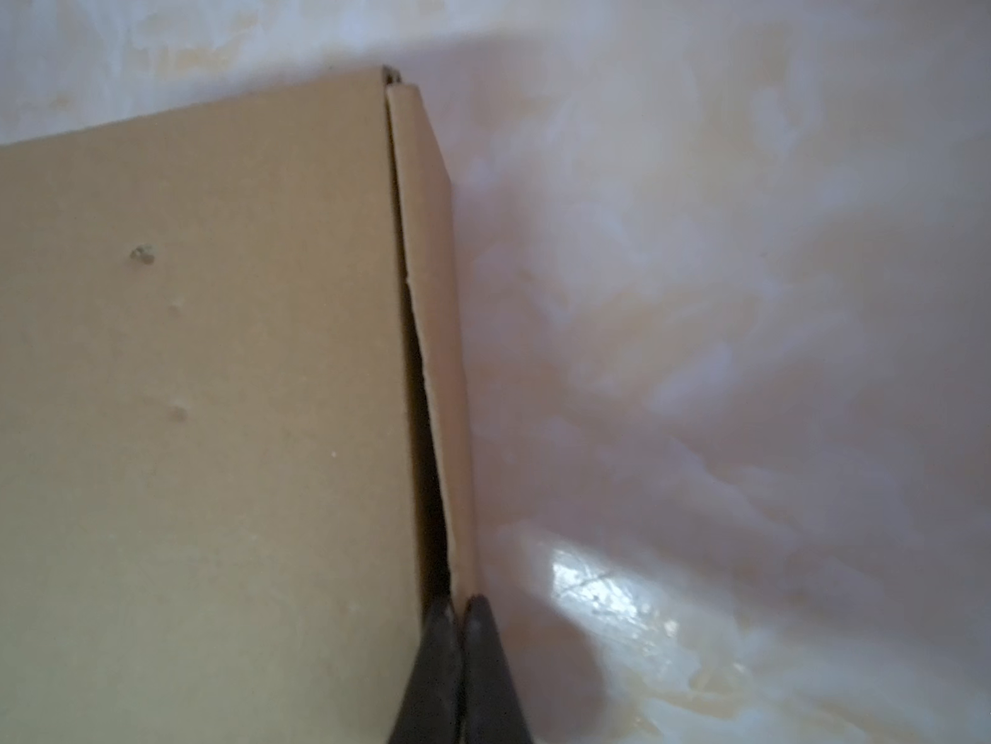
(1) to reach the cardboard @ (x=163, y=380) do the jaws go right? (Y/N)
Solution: N
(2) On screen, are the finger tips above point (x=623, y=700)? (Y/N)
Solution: Y.
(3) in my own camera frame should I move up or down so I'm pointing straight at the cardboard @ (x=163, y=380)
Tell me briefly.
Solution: Up in the wrist-cam view.
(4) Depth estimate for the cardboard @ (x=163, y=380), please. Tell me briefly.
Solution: The camera is 4.0 inches from the cardboard @ (x=163, y=380).
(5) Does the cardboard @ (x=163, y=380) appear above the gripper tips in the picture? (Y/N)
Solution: Y.
